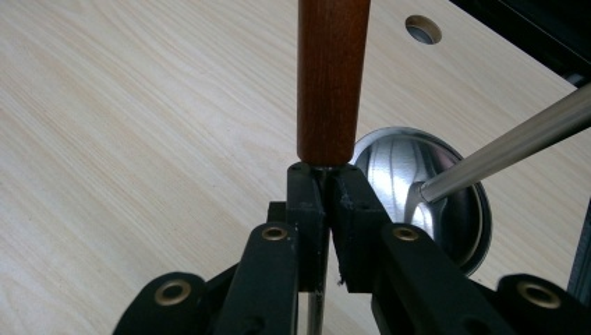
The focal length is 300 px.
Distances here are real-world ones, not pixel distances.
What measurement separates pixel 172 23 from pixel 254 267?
0.311 metres

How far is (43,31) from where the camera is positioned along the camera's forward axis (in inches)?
10.59

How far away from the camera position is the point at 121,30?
0.286 m

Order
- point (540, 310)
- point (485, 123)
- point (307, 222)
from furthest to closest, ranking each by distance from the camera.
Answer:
1. point (485, 123)
2. point (307, 222)
3. point (540, 310)

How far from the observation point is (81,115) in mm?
245

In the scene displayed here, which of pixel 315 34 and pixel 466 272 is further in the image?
pixel 466 272

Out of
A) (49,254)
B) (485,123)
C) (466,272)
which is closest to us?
(49,254)

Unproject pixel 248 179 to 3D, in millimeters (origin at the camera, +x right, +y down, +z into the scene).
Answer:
(-38, 10, 251)

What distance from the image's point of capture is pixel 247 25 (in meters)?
0.318

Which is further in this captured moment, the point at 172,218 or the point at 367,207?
the point at 172,218

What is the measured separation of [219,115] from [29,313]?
0.187 m

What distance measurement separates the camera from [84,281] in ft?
0.655

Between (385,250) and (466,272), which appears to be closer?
(385,250)

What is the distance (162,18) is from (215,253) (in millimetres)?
237

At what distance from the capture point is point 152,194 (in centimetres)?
23.1

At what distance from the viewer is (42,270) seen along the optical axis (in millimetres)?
198

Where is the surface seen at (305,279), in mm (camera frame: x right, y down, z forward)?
(3, 31, 82)

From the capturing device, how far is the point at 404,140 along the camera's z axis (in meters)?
0.293

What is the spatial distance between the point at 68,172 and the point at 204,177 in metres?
0.098

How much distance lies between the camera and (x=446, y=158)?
29.2cm

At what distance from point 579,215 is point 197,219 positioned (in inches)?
14.52

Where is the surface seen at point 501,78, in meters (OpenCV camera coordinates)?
(0.251, -0.107, 0.366)

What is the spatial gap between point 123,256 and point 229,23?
242 millimetres
